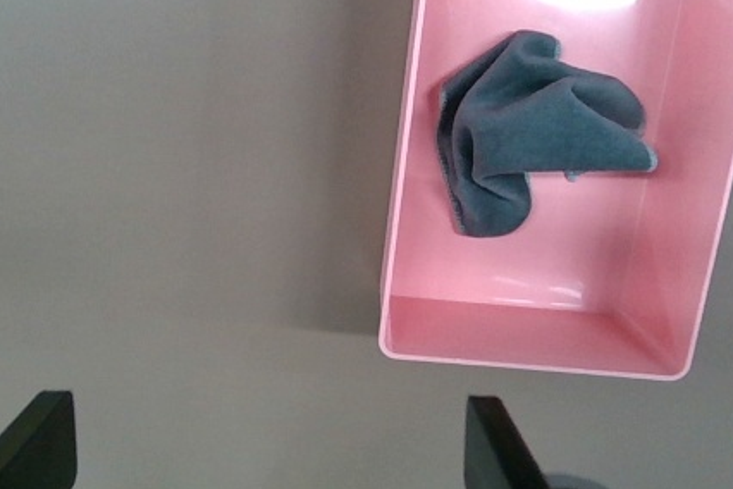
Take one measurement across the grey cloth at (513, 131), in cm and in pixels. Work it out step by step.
Actual span ≈ 15.9 cm
Edge pixels: (440, 163), (624, 84)
Span in the image = √((624 − 440)² + (163 − 84)²) = 200 px
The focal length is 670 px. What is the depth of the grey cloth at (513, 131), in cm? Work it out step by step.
Depth = focal length × actual span ÷ span in the image = 670 × 15.9 ÷ 200 = 53.3 cm
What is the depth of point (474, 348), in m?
0.521
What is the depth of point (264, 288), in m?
0.601
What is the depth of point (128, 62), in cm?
55.9
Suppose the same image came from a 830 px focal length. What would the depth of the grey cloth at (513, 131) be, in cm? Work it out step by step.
Depth = focal length × actual span ÷ span in the image = 830 × 15.9 ÷ 200 = 66.0 cm
